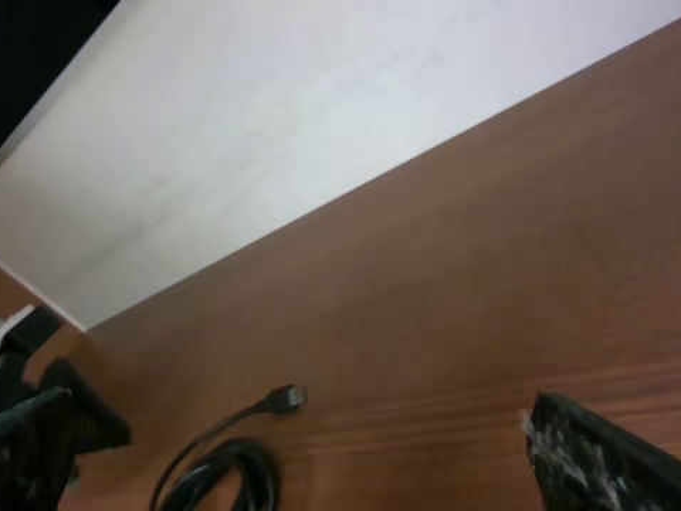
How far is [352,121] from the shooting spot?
2.016 ft

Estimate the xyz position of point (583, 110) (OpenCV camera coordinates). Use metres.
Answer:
(0.234, -0.141, 0.462)

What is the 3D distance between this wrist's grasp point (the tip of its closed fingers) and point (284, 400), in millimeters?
320

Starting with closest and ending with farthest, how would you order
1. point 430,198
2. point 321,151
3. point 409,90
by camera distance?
point 430,198, point 409,90, point 321,151

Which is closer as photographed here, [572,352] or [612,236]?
[572,352]

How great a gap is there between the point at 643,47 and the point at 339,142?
345mm

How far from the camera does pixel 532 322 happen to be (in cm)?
31.2

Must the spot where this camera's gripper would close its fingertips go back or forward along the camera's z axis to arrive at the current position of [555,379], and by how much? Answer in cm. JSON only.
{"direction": "forward", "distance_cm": 17.8}

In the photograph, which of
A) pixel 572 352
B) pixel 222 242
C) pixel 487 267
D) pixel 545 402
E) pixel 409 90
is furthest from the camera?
pixel 222 242

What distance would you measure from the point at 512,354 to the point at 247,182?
1.659 feet

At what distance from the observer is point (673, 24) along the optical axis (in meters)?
0.480

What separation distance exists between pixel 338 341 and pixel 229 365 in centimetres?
16.1

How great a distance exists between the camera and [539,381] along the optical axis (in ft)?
0.912

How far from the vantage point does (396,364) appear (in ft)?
1.173

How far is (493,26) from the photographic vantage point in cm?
52.0

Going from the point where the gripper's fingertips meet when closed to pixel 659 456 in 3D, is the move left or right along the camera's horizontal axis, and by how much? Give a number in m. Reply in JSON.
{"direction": "right", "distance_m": 0.054}

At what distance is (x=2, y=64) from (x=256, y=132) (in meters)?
0.496

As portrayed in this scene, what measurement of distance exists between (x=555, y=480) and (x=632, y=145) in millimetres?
373

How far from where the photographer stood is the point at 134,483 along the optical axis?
1.483 feet

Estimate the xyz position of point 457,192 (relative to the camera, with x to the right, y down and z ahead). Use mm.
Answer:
(121, -66, 493)

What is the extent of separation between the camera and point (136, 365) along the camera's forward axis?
2.251ft

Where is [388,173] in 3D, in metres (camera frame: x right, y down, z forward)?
(0.064, -0.112, 0.639)

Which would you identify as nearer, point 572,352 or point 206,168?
point 572,352

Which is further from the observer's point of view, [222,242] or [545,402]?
[222,242]

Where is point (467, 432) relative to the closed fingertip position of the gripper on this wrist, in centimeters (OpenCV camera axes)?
(8.3, 7.1, 18.6)

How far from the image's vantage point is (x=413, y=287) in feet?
1.369

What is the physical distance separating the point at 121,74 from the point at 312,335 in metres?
0.472
